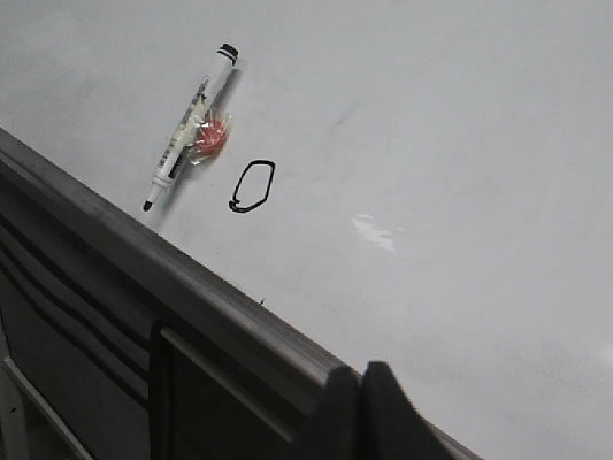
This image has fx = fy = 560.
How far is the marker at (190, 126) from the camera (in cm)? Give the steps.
Real span ≈ 13.8 cm
Endpoints: (146, 211), (232, 47)
Apparent span = √((232 - 146)² + (211 - 47)²) = 185 px
Distance from the camera = focal length · real span / apparent span = 560 · 13.8 / 185 = 41.8 cm
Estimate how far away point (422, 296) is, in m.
0.321
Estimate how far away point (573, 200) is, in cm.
29.4
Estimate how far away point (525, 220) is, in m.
0.304
